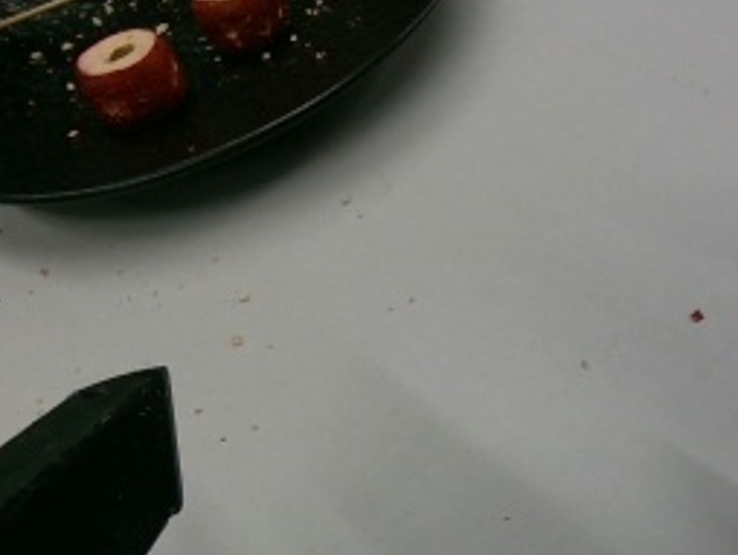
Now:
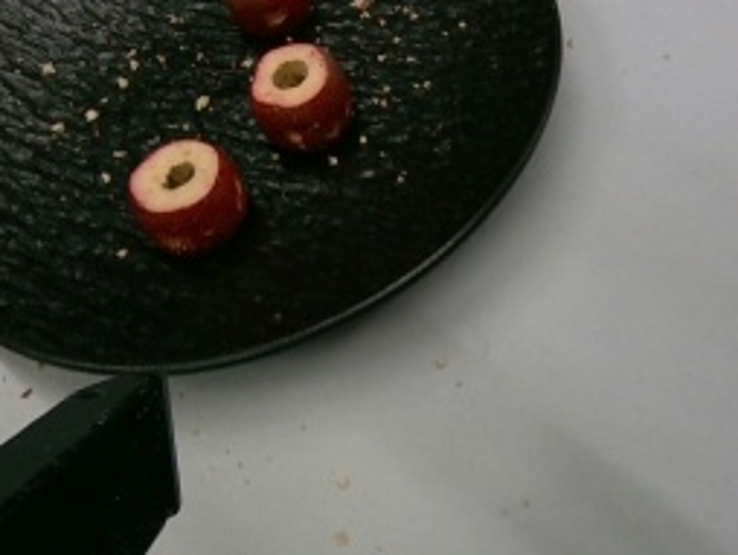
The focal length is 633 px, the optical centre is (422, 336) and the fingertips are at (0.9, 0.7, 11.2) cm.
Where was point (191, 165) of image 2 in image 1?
[132, 45]
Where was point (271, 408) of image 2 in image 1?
[191, 248]
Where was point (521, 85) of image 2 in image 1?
out of view
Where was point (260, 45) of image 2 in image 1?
out of view
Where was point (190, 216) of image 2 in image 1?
[124, 79]
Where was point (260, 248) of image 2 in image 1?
[191, 119]
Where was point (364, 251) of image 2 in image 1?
[279, 105]
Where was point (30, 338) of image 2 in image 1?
out of view
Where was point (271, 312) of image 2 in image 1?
[188, 149]
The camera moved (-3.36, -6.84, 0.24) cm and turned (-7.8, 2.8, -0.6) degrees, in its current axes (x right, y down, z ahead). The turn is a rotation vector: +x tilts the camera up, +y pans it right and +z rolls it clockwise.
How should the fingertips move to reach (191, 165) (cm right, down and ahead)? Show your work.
Same point in image 1: (132, 45)
Lens distortion: small
Without the rotation = (132, 45) rotated by (7.8, -2.8, 0.6) degrees = (73, -80)
Parallax in y = -80 − 165 = -245 px
Pixels from centre = -80 − 336 = -416 px
Depth = (focal length × move down − pixels from centre × move ahead) / parallax = (633 × (-6.84) − (-416) × 0.24) / (-245) = (-4329.72 − (-99.84)) / (-245) = -4229.88 / (-245) = 17.3 cm
Right of the camera = (x − centre x) × depth / focal length = (191 − 422) × 17.3 / 633 = -6.3 cm
Down from the camera = (y − centre y) × depth / focal length = (165 − 336) × 17.3 / 633 = -4.7 cm
Offset = (right, down, depth) − fingertips = (-6.3, -4.7, 17.3) − (0.9, 0.7, 11.2) = (-7.2, -5.4, 6.1) cm
Would closing now pinch that exact spot? no
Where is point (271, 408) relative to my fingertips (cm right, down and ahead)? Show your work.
Same point in image 1: (191, 248)
Lens distortion: small
Without the rotation = (191, 248) rotated by (7.8, -2.8, 0.6) degrees = (149, 152)
Parallax in y = 152 − 408 = -256 px
Pixels from centre = 152 − 336 = -184 px
Depth = (focal length × move down − pixels from centre × move ahead) / parallax = (633 × (-6.84) − (-184) × 0.24) / (-256) = (-4329.72 − (-44.16)) / (-256) = -4285.56 / (-256) = 16.7 cm
Right of the camera = (x − centre x) × depth / focal length = (271 − 422) × 16.7 / 633 = -4.0 cm
Down from the camera = (y − centre y) × depth / focal length = (408 − 336) × 16.7 / 633 = 1.9 cm
Offset = (right, down, depth) − fingertips = (-4.0, 1.9, 16.7) − (0.9, 0.7, 11.2) = (-4.9, 1.2, 5.5) cm
Would closing now pinch that exact spot? no
